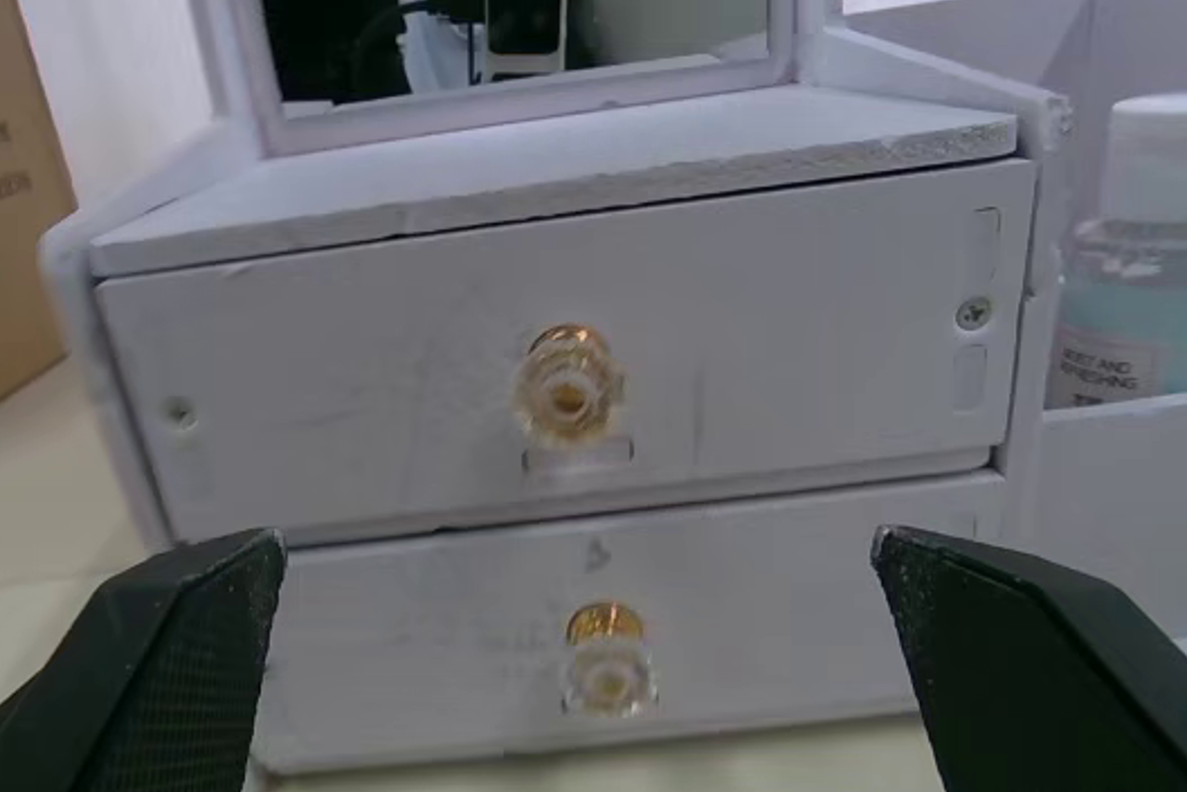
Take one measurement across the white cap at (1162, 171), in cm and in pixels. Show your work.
True size ≈ 2.2 cm
Endpoints: (1162, 95), (1162, 221)
Size in pixels = 221 − 95 = 126 px
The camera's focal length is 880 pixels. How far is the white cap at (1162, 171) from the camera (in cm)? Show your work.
Depth = focal length × true size / size in pixels = 880 × 2.2 / 126 = 15.4 cm
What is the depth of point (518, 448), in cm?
15.0
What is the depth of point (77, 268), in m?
0.138
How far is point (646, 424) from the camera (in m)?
0.152
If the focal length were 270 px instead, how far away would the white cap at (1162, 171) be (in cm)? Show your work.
Depth = focal length × true size / size in pixels = 270 × 2.2 / 126 = 4.7 cm
